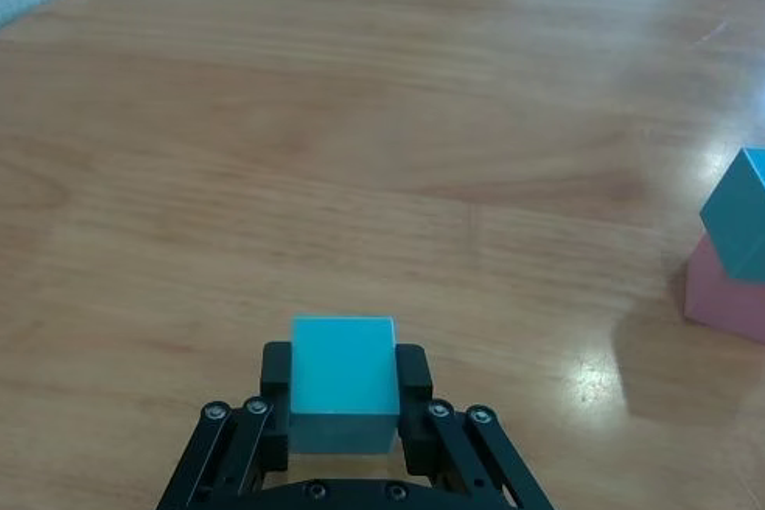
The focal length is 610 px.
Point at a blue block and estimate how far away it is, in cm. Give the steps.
Location: (756, 212)
Endpoints: (755, 150), (755, 280)
Size in pixels = 280 − 150 = 130 px
Real size ≈ 4.0 cm
Depth = focal length × real size ÷ size in pixels = 610 × 4.0 ÷ 130 = 18.8 cm
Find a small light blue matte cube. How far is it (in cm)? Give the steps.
Location: (345, 383)
Endpoints: (344, 317), (344, 453)
Size in pixels = 453 − 317 = 136 px
Real size ≈ 3.9 cm
Depth = focal length × real size ÷ size in pixels = 610 × 3.9 ÷ 136 = 17.5 cm
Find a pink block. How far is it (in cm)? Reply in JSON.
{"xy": [764, 313], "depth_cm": 19.9}
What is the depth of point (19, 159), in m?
0.277
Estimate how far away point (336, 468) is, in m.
0.186
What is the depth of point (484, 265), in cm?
23.4
